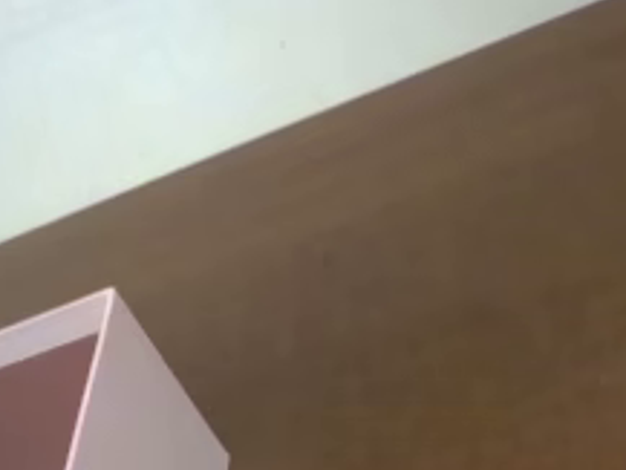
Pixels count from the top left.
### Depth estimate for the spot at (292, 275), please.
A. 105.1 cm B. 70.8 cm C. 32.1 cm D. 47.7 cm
D. 47.7 cm

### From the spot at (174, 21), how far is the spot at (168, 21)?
0.4 cm.

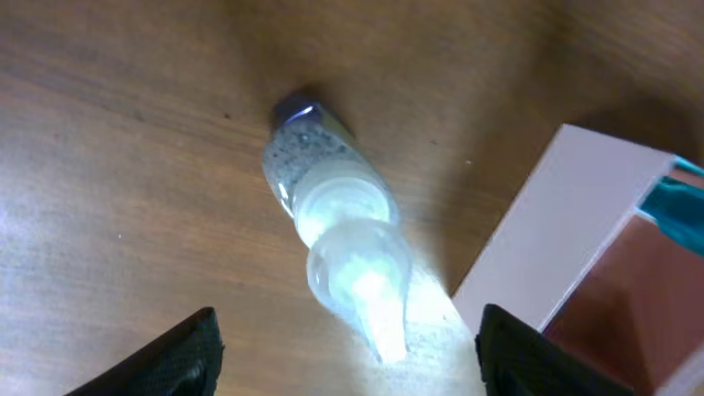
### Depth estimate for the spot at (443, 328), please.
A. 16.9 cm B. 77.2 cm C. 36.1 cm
C. 36.1 cm

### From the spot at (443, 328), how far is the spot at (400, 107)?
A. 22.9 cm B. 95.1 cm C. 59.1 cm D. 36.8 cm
A. 22.9 cm

